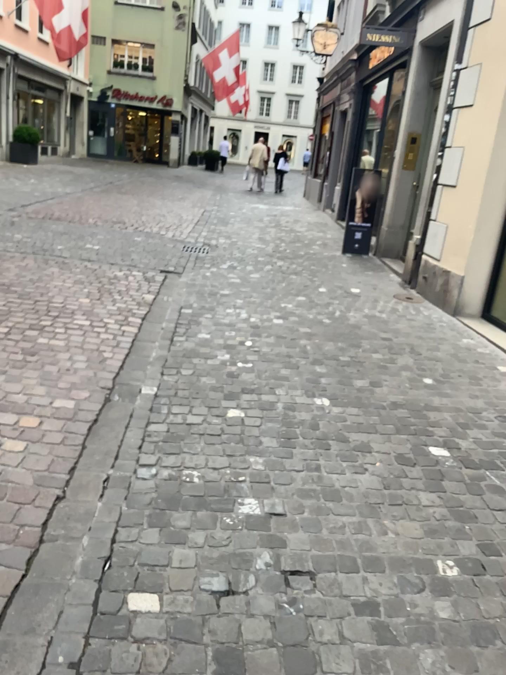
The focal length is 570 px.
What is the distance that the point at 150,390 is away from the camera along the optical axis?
326 cm

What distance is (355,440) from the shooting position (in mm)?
2918

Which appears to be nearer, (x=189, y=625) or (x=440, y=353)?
(x=189, y=625)

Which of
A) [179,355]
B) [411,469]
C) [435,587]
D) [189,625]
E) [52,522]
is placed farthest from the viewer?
[179,355]

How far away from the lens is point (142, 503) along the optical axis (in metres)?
2.24

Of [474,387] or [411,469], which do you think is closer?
[411,469]

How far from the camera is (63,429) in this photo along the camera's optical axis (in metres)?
2.71

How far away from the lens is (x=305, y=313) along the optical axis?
4.90 m

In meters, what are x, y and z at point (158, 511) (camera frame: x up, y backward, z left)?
(-0.70, -2.19, 0.36)

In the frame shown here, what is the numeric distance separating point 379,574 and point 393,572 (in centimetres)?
5

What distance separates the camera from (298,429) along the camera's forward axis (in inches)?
117

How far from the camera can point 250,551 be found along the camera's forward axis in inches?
79.6

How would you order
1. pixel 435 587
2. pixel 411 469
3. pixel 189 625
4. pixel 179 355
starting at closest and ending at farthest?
pixel 189 625, pixel 435 587, pixel 411 469, pixel 179 355

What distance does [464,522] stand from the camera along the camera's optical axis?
91.0 inches

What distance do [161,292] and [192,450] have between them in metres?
2.48

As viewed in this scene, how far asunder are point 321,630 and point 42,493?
1188 millimetres

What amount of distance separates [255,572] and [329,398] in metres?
1.60

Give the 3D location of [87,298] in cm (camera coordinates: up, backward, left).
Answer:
(26, -459, 134)

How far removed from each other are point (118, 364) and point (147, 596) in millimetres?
1944

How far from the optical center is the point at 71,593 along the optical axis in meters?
1.76

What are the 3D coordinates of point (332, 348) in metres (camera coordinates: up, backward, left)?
(-0.14, -4.25, -0.60)

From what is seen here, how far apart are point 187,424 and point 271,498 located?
0.74 m
